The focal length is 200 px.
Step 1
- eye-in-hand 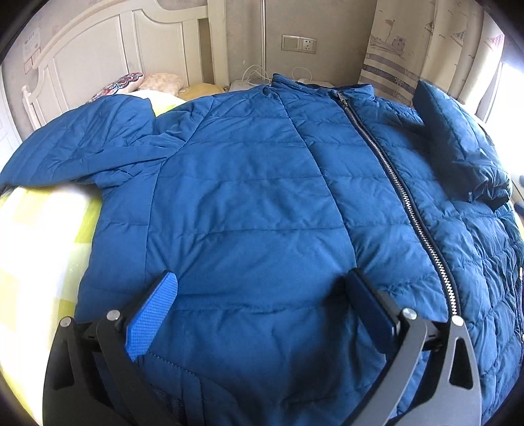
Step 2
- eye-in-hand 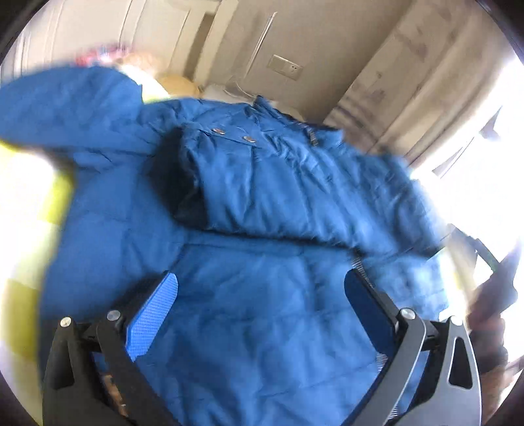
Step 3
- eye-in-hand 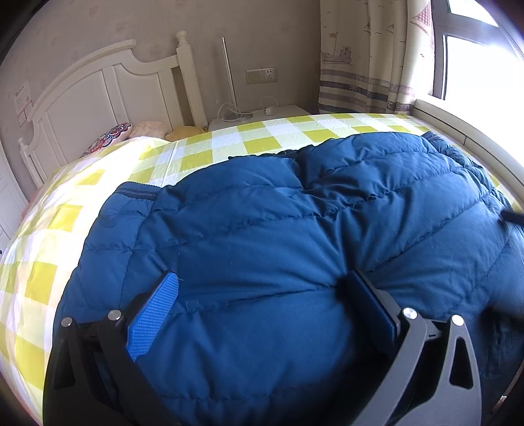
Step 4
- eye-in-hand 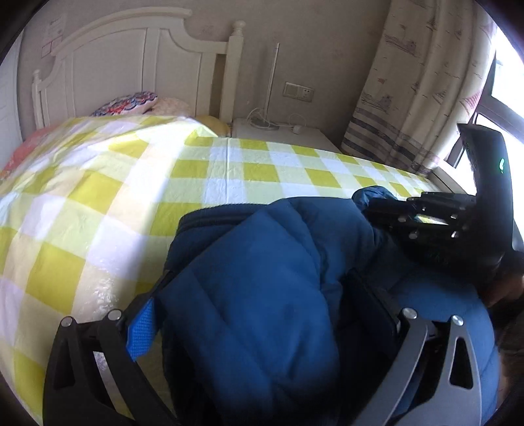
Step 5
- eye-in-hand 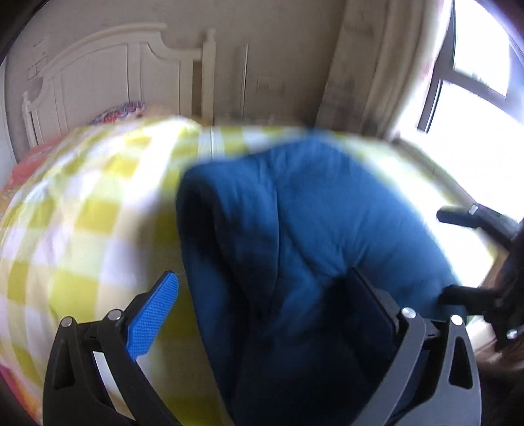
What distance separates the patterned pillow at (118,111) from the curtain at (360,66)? 1200 millimeters
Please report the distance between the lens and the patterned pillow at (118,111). 648 millimeters
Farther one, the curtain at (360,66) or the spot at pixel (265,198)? the curtain at (360,66)
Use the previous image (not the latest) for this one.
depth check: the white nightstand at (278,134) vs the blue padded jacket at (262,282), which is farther the white nightstand
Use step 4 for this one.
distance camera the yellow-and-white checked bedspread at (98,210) 150 millimeters
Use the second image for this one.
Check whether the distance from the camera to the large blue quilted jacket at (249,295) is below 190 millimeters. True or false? true
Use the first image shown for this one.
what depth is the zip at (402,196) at 146 millimeters
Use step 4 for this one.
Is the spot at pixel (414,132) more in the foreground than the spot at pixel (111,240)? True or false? false
